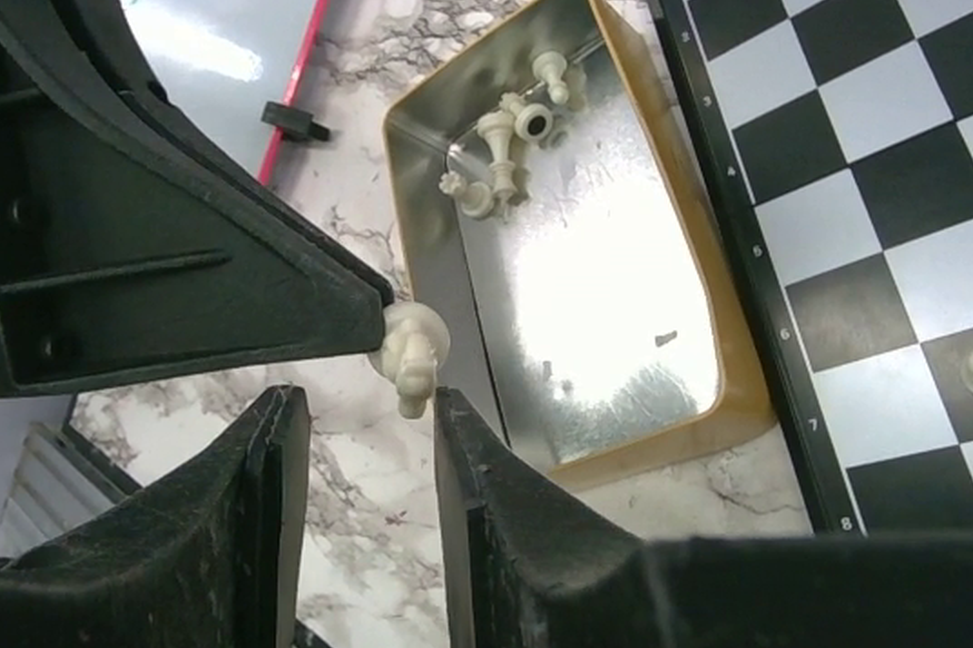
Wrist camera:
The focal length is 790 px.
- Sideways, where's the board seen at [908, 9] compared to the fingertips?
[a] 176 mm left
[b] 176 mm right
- [b] 176 mm right
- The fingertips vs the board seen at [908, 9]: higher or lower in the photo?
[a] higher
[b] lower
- [b] lower
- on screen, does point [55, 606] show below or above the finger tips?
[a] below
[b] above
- [a] below
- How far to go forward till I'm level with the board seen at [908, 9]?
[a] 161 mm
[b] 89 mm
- [a] 161 mm
